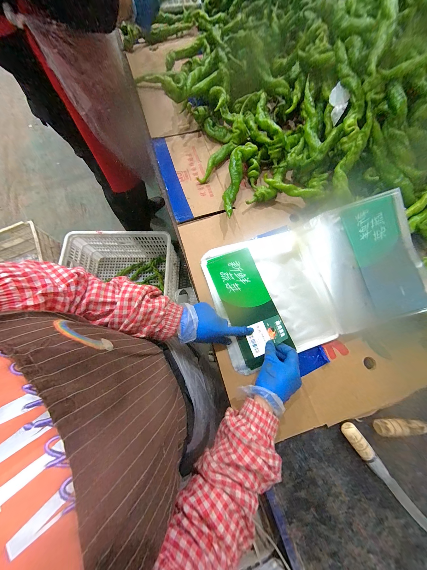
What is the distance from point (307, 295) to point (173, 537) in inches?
15.41

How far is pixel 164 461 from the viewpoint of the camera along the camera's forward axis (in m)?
0.175

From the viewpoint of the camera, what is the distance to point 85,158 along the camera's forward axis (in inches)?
30.64

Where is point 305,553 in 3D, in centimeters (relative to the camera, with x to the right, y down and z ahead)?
(13.9, 40.5, 28.7)

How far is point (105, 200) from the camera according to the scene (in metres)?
1.557

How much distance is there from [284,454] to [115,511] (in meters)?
0.314

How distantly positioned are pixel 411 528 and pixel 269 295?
1.350 feet

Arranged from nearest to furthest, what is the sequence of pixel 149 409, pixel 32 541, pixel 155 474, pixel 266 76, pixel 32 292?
pixel 32 541 < pixel 155 474 < pixel 149 409 < pixel 32 292 < pixel 266 76

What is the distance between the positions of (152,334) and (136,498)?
0.634 feet

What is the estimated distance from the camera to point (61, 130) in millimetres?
694

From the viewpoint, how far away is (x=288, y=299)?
394 mm

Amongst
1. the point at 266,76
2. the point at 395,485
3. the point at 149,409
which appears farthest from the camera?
the point at 266,76

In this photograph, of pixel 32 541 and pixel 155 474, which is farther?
pixel 155 474

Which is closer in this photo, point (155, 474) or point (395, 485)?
point (155, 474)

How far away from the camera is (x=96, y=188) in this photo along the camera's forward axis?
1.582 meters

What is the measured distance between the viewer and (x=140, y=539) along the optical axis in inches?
5.18

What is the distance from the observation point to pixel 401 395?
0.342m

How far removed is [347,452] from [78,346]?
1.470ft

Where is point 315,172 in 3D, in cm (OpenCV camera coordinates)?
(23.9, -26.4, 44.4)

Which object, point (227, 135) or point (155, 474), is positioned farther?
point (227, 135)

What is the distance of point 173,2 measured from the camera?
1.914ft

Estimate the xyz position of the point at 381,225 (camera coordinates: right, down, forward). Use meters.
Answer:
(0.335, -0.119, 0.379)

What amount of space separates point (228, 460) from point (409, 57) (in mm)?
687
